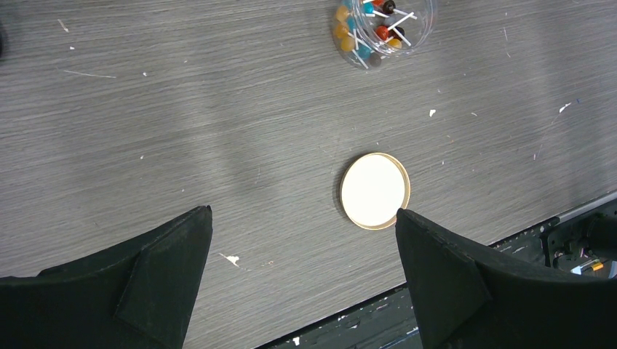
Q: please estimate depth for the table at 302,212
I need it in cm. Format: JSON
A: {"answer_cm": 33.1}
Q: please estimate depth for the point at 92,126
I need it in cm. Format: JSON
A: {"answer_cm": 26.4}
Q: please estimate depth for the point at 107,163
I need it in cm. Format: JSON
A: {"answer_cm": 26.9}
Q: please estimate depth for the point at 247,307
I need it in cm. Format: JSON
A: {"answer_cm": 31.9}
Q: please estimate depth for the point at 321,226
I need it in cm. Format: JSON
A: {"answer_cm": 33.9}
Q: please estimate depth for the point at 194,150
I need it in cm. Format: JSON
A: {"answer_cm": 29.2}
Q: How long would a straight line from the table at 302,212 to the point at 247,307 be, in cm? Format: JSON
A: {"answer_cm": 11.1}
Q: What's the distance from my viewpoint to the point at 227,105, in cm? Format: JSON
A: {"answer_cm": 29.9}
